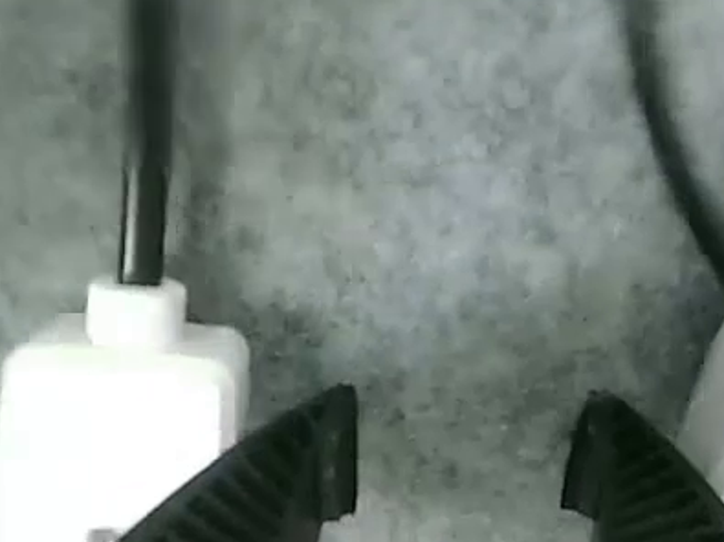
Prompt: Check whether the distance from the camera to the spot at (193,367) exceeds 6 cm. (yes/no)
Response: yes

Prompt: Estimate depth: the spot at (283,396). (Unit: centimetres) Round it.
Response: I'd estimate 12 cm.

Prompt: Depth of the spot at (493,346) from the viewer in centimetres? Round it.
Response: About 12 cm.

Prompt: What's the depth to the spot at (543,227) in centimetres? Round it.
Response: Its depth is about 11 cm.

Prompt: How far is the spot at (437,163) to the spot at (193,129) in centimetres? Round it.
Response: I get 3 cm.

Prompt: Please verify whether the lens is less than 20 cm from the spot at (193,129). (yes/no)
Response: yes

